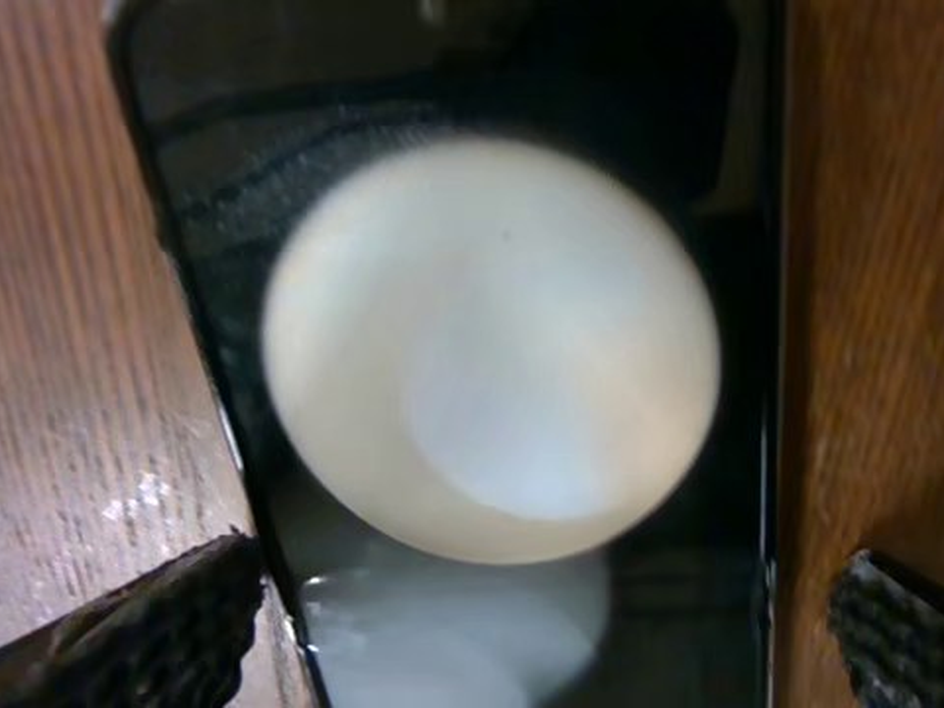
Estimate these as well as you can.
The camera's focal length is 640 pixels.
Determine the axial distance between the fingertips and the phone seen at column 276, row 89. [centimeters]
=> 0.8 centimeters
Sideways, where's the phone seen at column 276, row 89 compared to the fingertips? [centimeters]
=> left by 3.2 centimeters
